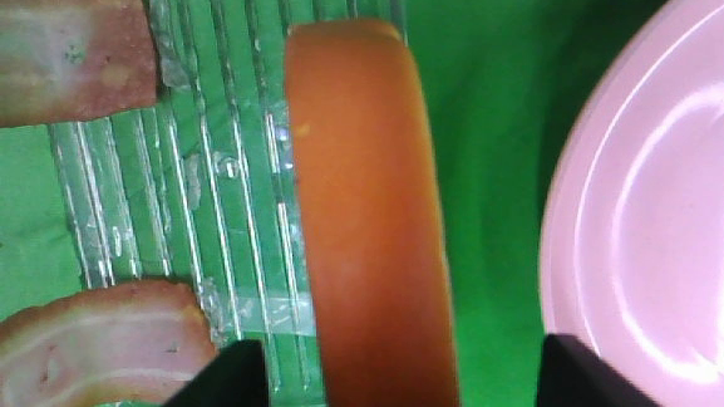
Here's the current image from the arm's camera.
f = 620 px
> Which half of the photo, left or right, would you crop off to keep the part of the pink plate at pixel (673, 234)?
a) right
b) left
b
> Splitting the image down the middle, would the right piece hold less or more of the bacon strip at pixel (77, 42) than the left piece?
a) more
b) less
b
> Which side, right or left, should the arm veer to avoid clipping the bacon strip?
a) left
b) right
b
